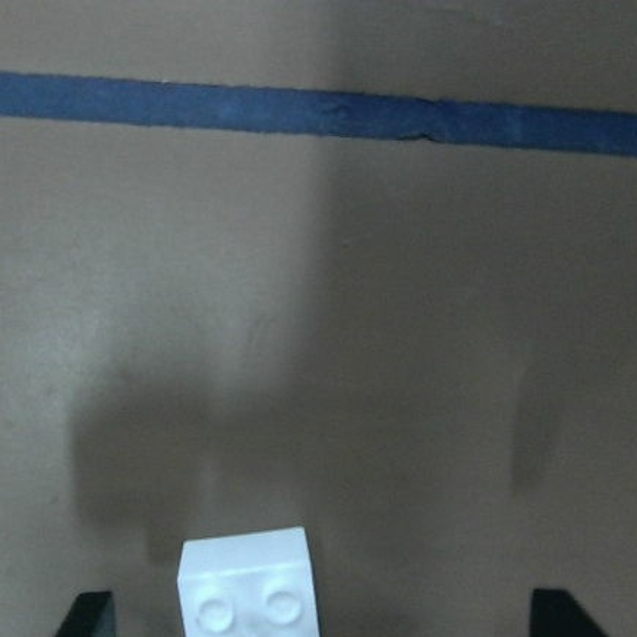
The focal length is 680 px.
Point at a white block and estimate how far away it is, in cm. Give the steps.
Pixel: (245, 585)
Edge pixels: (183, 620), (316, 603)
Size in pixels = sqrt((316 - 183)^2 + (620 - 603)^2) = 134 px
Actual size: about 3.3 cm
Depth = focal length * actual size / size in pixels = 680 * 3.3 / 134 = 16.7 cm
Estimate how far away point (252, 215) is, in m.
0.17
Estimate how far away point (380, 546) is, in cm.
18.2
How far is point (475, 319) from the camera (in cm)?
17.2
